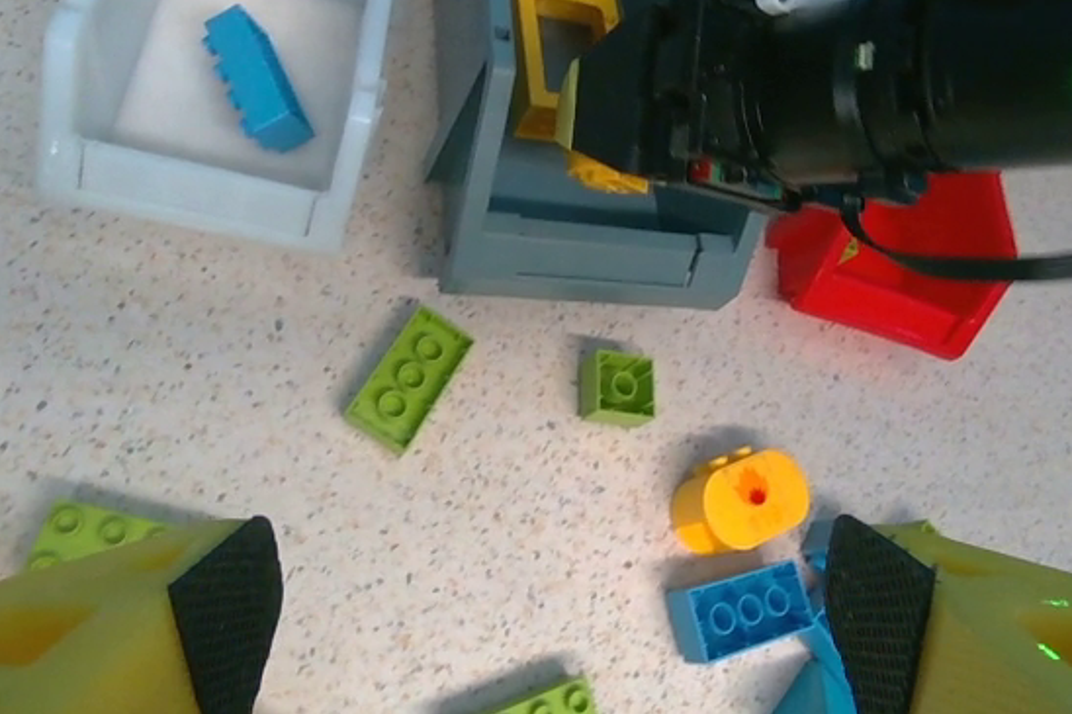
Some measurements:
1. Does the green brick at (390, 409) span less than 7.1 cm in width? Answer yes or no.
yes
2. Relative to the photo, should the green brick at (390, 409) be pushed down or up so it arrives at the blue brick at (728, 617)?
down
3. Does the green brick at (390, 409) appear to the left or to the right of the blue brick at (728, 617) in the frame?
left
